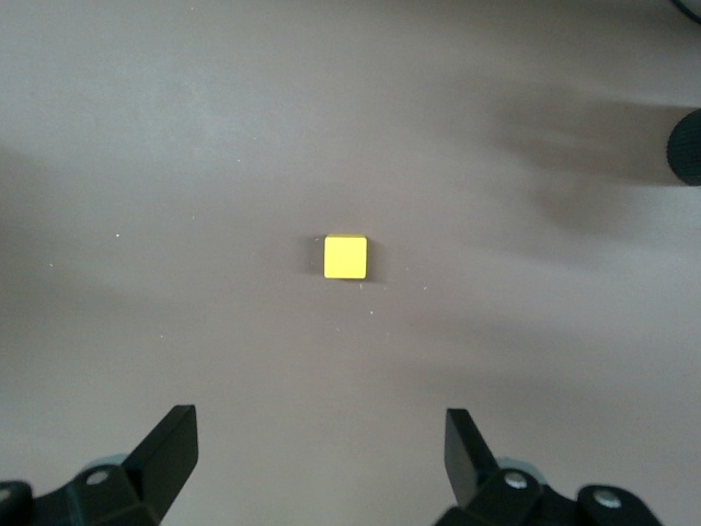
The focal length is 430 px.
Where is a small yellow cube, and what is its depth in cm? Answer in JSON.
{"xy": [344, 251], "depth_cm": 51.1}
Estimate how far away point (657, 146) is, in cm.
53.0
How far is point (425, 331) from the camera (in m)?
0.570
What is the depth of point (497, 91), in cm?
52.4
